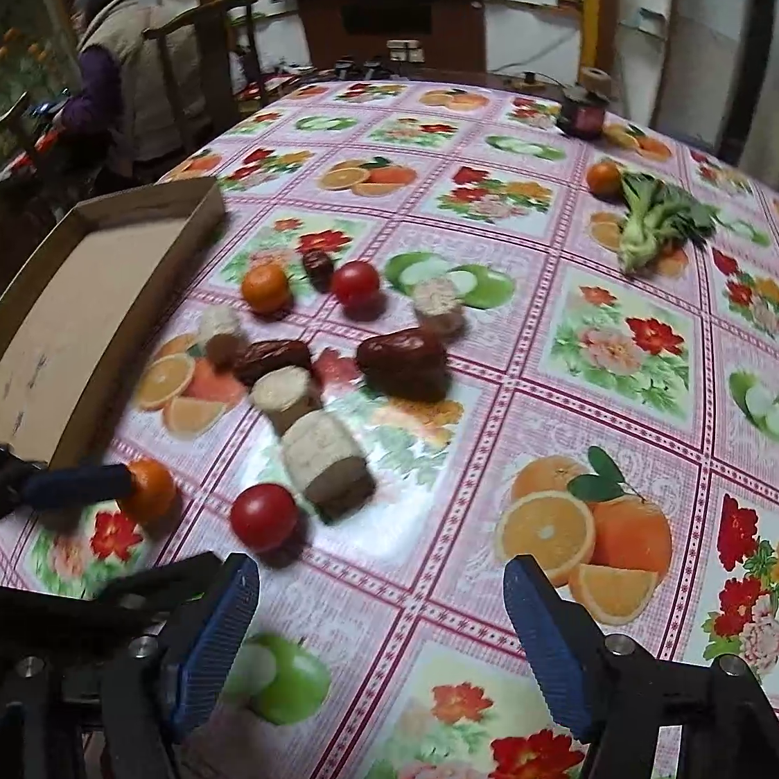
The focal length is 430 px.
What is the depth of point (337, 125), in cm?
40.8
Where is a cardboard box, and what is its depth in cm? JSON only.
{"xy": [44, 367], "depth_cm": 27.0}
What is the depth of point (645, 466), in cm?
19.1
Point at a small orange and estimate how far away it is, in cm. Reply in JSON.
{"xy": [267, 292], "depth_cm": 25.1}
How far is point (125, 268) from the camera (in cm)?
31.4
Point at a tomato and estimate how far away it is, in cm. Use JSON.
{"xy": [263, 514], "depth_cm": 17.9}
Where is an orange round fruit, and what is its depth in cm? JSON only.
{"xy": [633, 527], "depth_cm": 17.8}
